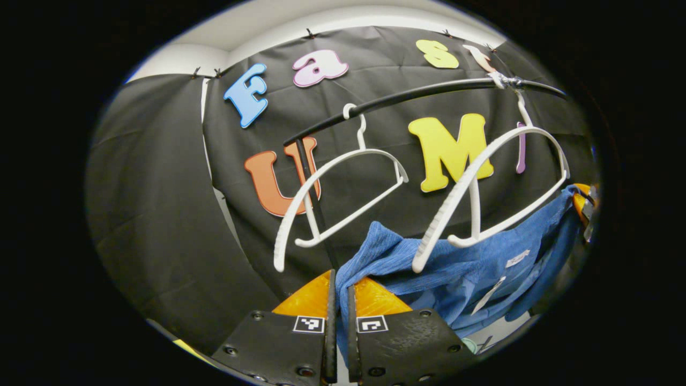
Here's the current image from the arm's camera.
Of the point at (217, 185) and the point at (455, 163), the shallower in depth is the point at (455, 163).
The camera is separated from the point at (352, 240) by 61.5 centimetres.
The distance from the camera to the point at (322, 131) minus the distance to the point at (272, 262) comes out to -13.7 centimetres.
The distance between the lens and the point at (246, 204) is 60.1 centimetres.
